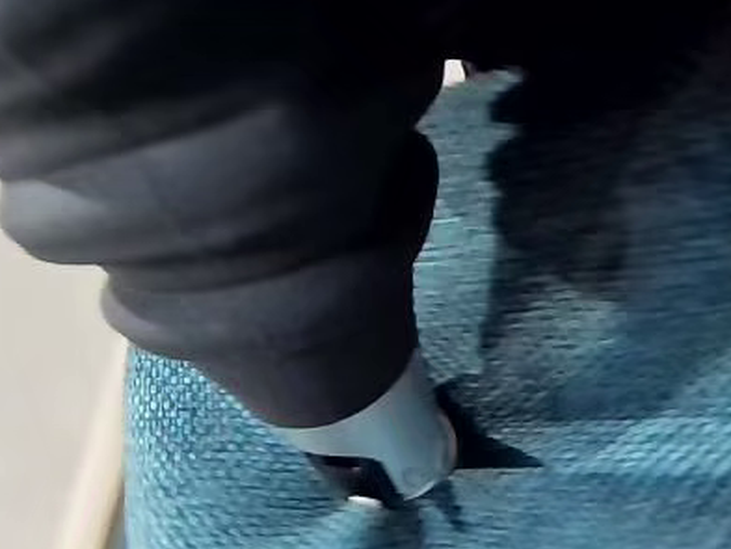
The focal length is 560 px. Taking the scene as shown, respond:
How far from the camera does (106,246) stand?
68 millimetres

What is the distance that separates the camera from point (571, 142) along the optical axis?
4.64 inches

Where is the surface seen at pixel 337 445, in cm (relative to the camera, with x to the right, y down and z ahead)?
(-0.5, 3.1, 9.8)

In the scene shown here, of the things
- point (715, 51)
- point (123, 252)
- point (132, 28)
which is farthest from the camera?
point (715, 51)

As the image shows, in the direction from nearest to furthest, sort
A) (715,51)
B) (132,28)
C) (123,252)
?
(132,28), (123,252), (715,51)

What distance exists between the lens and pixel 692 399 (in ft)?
0.338

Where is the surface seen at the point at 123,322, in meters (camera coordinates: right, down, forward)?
(-0.037, 0.008, 0.090)

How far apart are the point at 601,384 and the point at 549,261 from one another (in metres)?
0.027

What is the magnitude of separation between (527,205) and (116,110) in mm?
86

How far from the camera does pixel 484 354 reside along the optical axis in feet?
0.388

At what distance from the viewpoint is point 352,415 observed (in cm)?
9.1

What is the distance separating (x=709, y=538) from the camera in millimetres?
95

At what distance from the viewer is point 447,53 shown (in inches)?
2.57

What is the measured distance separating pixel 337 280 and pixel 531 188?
65 millimetres

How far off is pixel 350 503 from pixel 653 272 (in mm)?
77

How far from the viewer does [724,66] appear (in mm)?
105

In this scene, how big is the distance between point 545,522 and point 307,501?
1.91 inches

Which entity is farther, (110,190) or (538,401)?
(538,401)

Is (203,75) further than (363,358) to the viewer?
No

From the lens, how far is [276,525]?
0.372 feet

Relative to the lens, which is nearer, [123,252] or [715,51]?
[123,252]

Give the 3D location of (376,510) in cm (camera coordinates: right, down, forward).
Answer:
(0.2, 4.9, 11.2)

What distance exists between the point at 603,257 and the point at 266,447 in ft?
0.263
